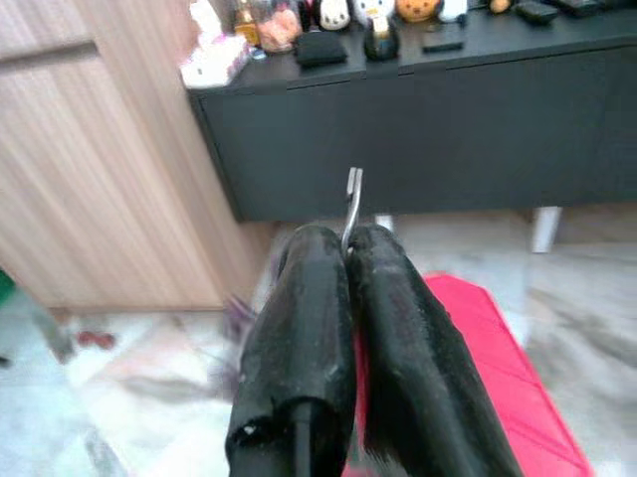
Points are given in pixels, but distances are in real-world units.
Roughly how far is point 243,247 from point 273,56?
1.533 feet

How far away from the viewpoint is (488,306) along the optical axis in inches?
16.69

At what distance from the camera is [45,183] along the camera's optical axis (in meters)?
0.786

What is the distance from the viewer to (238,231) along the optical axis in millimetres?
1019

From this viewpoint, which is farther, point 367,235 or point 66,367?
point 66,367

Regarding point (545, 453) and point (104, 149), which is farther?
point (104, 149)

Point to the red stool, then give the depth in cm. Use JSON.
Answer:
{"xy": [499, 338], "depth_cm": 39.1}

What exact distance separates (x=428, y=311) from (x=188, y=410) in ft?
3.108

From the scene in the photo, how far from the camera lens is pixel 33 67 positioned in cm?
62.1

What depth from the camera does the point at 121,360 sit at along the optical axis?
1.017 metres

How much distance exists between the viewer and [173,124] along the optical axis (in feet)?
2.517

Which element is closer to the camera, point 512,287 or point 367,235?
point 367,235

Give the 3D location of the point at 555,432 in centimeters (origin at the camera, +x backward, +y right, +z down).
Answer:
(-31.7, 19.2, 15.7)

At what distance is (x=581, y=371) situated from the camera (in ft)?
2.632

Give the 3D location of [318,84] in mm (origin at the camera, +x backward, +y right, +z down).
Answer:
(-763, 7, -289)

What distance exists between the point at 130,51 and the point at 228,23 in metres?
0.423

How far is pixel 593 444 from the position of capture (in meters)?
0.705

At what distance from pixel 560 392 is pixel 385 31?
774 millimetres

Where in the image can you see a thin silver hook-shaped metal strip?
(352,203)
